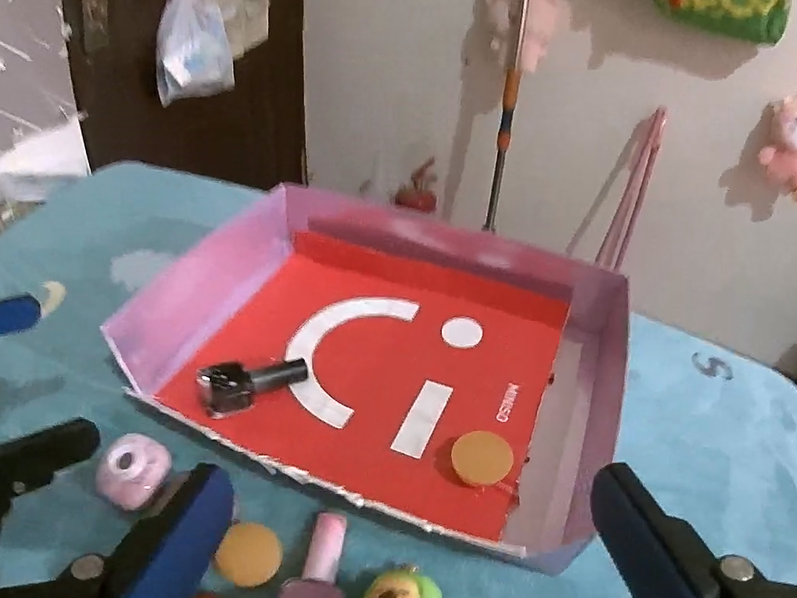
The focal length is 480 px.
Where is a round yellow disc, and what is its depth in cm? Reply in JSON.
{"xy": [480, 455], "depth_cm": 28.3}
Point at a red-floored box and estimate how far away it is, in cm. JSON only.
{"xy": [429, 331], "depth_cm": 38.4}
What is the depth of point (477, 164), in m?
1.342
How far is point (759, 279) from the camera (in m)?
1.148
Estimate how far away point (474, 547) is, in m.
0.249
